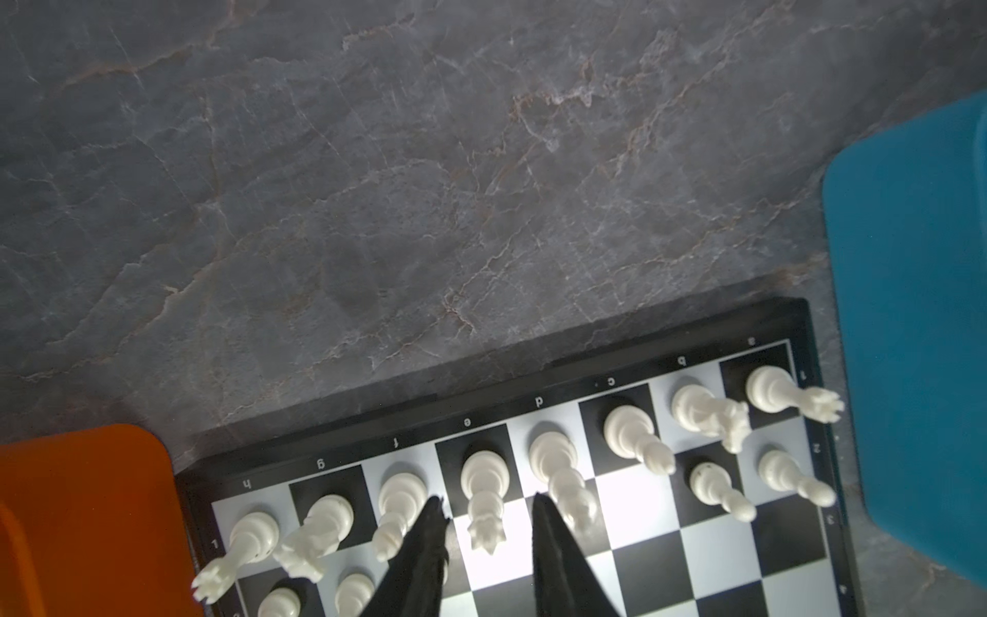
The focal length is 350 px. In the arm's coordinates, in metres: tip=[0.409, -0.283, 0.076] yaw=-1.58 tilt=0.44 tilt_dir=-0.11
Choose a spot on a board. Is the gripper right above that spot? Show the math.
Board: at (676, 560)
Going straight down, the gripper lands at: (481, 439)
Offset right in the picture ≈ 0.085 m
Offset up in the picture ≈ -0.052 m
Picture right, in the arm's axes = (cos(yaw), sin(yaw)) = (cos(-1.58), sin(-1.58)) = (-0.009, -1.000)
Picture up, in the arm's axes = (-sin(yaw), cos(yaw)) = (1.000, -0.009)
Move = offset right × picture right + offset up × picture up = 0.085 × (-0.009, -1.000) + (-0.052) × (1.000, -0.009) = (-0.053, -0.085) m
Goal = tip + move = (0.409, -0.283) + (-0.053, -0.085) = (0.356, -0.368) m
Distance to move = √((-0.053)² + (-0.085)²) = 0.100 m
Lined up (within 0.02 m)? 0.100 ≥ 0.02, so no
